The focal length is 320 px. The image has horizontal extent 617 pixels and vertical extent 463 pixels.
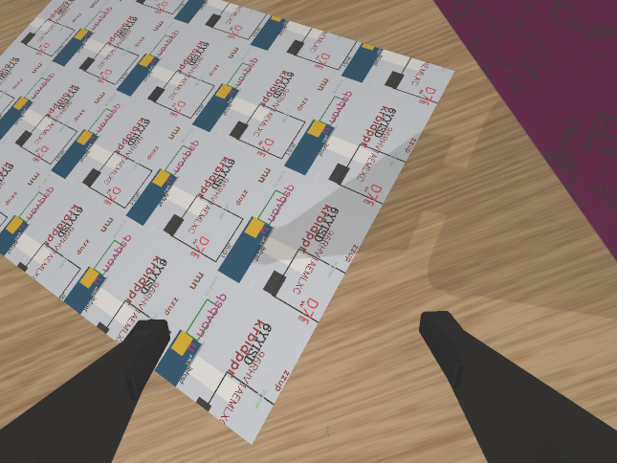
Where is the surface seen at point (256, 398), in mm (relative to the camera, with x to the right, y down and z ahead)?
(-23, 73, 138)

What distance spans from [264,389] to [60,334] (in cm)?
10.9

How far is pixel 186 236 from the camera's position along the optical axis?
0.167 metres

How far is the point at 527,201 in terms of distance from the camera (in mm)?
151

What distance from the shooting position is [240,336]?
5.78 inches

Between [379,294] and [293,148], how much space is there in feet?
0.293

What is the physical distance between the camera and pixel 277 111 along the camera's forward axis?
0.606ft

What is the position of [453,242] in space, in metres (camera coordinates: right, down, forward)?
(0.067, 0.005, 0.149)

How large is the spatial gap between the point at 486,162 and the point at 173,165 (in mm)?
166

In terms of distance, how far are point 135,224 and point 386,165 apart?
0.138 meters

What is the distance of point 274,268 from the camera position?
0.155 meters

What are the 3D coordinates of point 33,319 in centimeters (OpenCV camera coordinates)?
(-14.3, 4.6, 16.3)

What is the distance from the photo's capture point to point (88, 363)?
0.498 ft

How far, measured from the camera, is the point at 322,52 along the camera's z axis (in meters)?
0.194

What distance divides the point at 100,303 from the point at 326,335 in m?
0.116

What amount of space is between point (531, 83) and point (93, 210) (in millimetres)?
1276

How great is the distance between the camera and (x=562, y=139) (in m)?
0.966

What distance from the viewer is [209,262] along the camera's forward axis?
0.527ft
